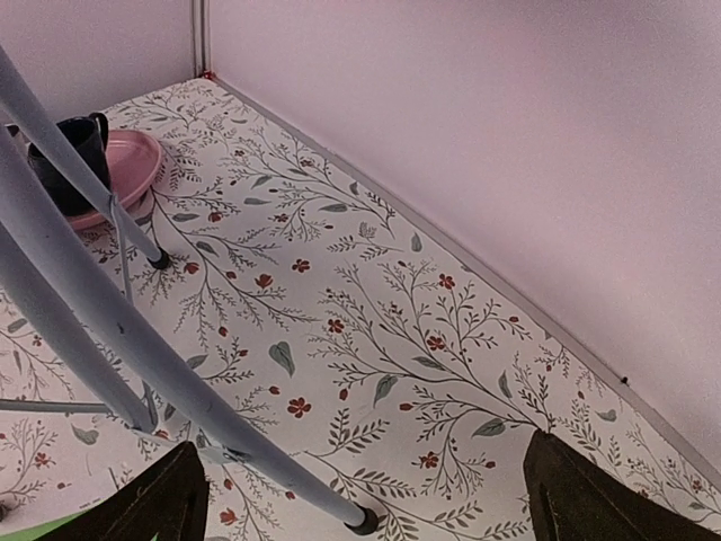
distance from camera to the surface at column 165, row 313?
30.9 cm
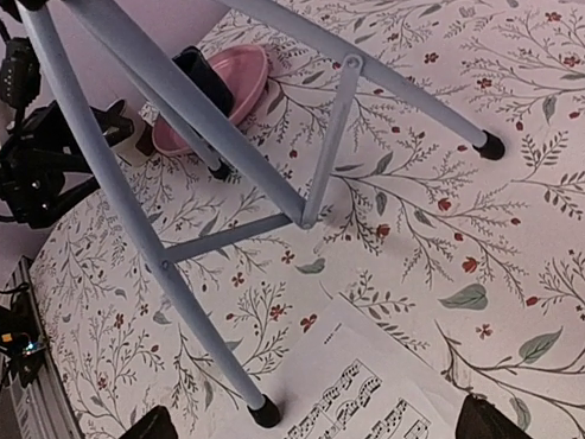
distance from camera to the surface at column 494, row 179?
28.5 cm
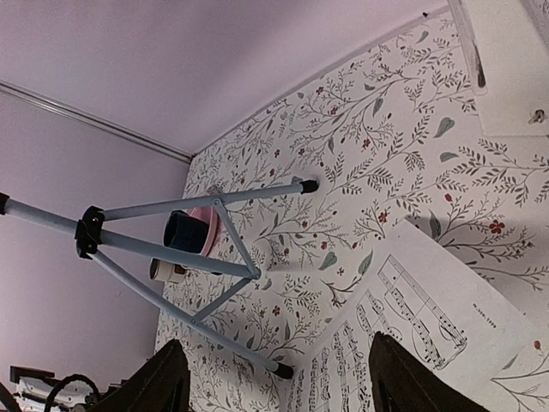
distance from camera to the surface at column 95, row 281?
78.2 cm
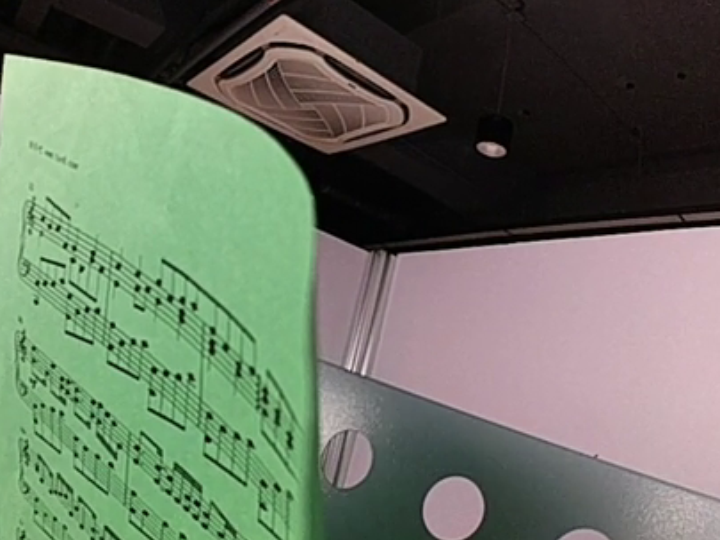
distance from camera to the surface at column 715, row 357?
48.0 cm
